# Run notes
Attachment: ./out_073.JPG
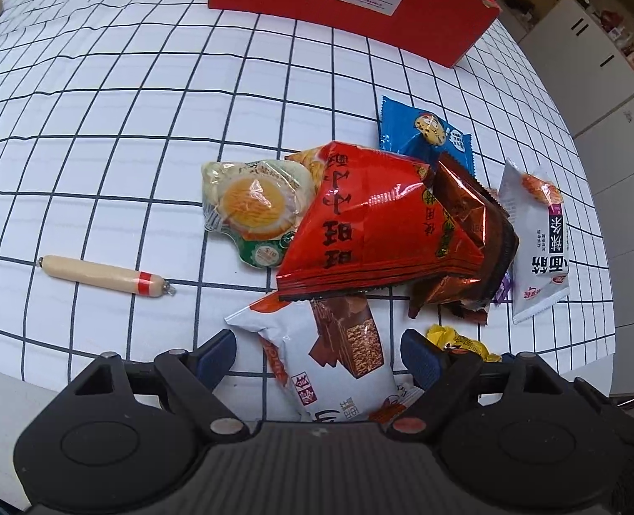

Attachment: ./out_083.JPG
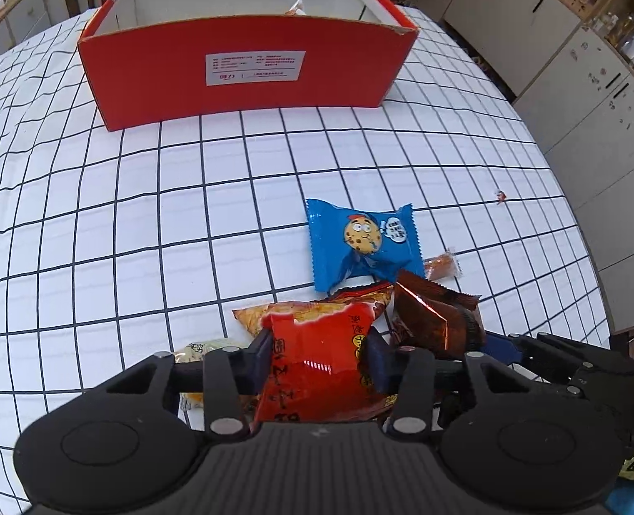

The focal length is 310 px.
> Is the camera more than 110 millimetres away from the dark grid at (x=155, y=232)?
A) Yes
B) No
A
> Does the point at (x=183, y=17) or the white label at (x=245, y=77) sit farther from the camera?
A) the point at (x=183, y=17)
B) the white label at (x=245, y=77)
A
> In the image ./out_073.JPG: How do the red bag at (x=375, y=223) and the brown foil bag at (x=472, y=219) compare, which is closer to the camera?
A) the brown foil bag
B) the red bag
B
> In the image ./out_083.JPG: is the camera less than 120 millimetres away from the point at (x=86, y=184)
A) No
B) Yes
A
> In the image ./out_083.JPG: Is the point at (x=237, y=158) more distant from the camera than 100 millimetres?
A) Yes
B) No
A
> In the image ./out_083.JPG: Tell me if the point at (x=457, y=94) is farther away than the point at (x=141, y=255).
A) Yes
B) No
A
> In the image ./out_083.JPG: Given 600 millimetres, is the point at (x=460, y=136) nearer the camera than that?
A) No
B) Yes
B
